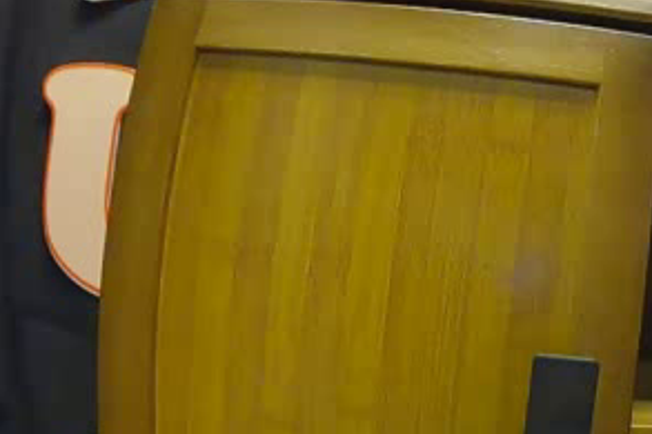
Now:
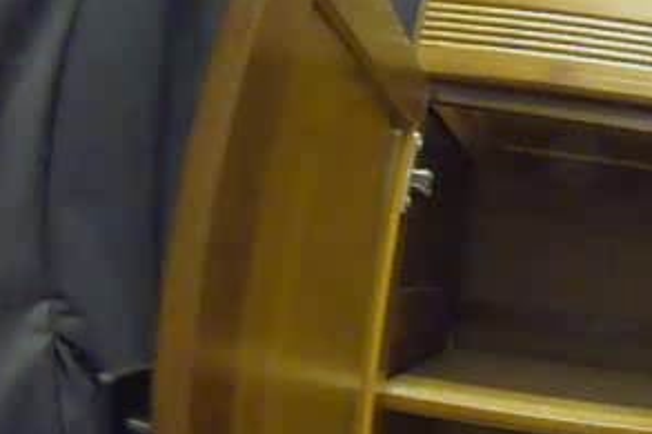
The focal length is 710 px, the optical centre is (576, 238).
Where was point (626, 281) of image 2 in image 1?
hidden
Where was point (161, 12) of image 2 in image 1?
out of view
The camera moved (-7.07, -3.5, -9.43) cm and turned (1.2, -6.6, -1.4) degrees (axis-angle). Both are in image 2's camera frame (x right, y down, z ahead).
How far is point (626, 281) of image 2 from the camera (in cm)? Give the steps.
Same point in image 1: hidden, so can't triangulate
Depth ≈ 76.7 cm
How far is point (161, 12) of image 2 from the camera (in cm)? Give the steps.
Same point in image 1: out of view, so can't triangulate
Depth ≈ 85.7 cm
